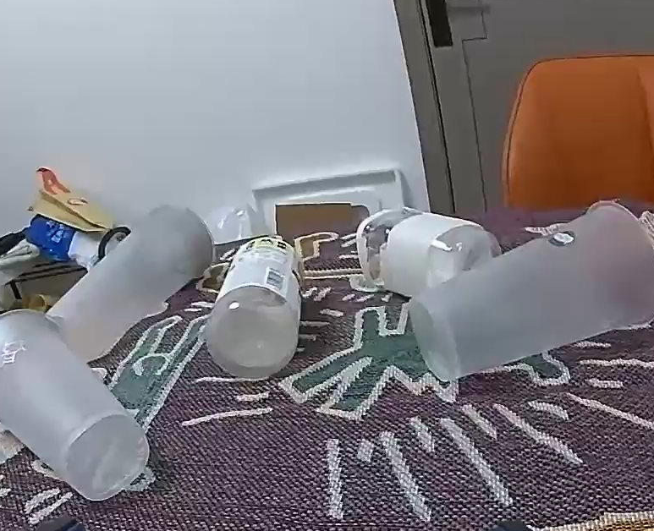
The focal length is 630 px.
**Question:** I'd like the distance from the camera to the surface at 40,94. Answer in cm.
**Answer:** 184.9

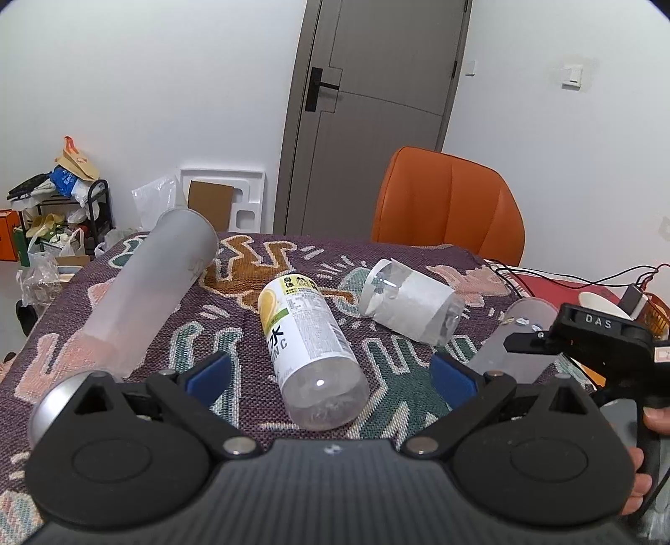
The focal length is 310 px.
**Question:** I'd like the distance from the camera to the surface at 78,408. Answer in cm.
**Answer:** 6.2

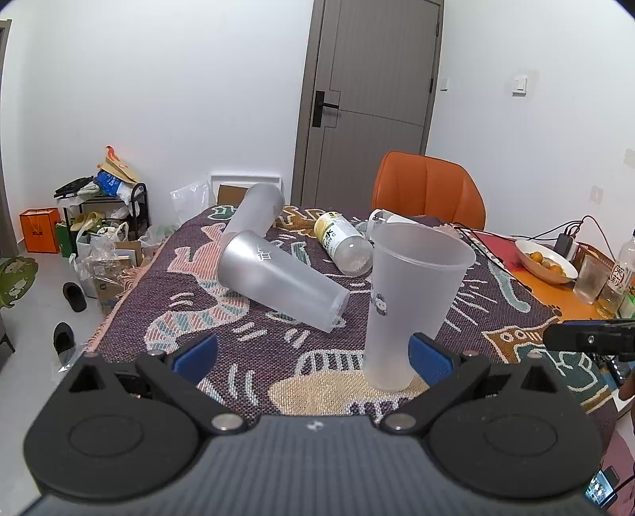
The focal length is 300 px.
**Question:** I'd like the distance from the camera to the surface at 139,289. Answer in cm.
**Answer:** 33.9

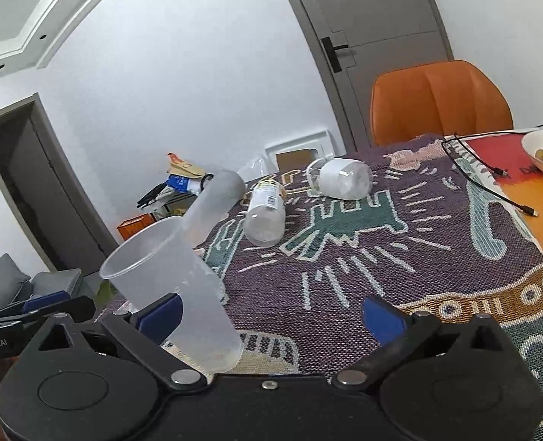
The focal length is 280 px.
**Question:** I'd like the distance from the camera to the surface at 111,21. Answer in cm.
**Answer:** 144.8

